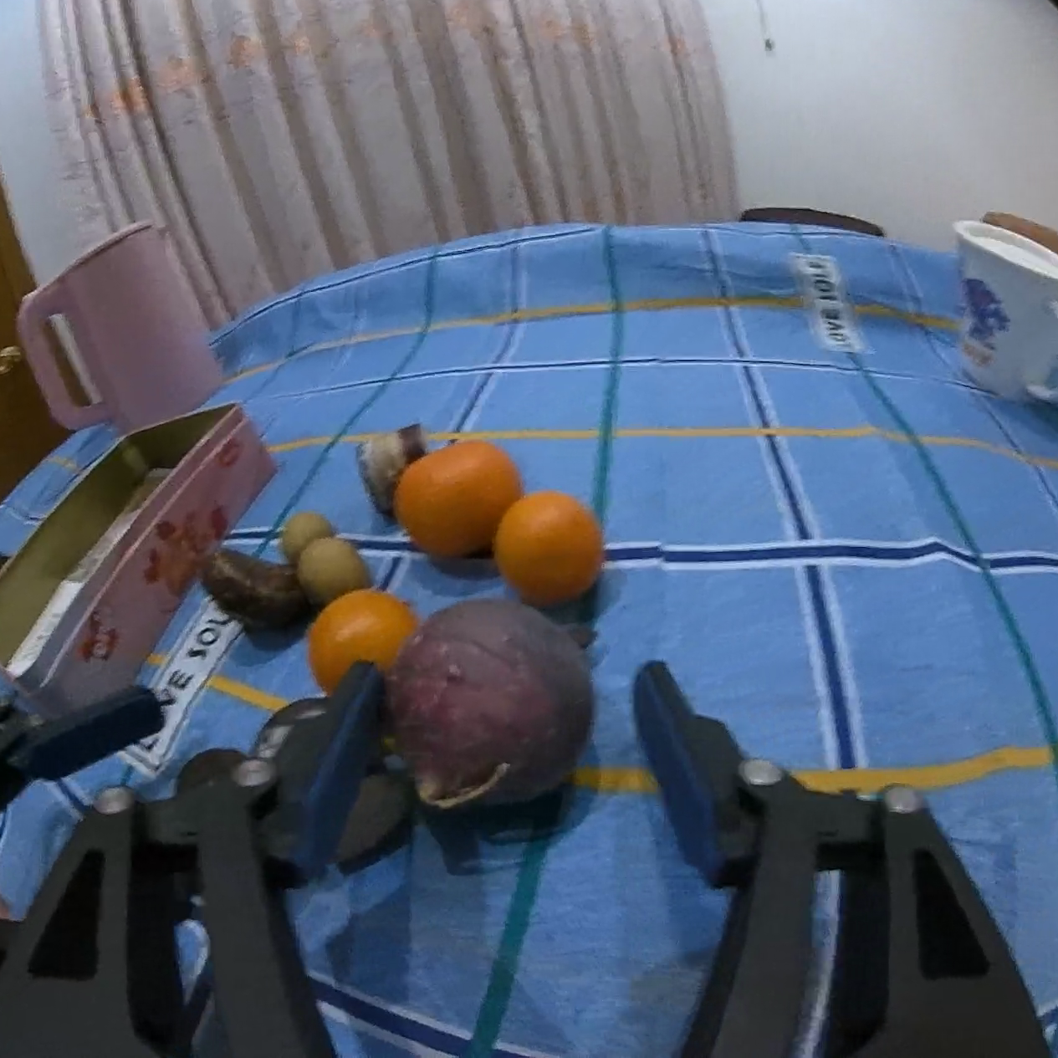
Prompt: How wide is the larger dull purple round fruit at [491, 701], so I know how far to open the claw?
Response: 4.3 centimeters

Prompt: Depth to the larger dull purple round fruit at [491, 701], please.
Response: 9.4 centimeters

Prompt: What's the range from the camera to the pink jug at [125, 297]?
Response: 34.9 centimeters

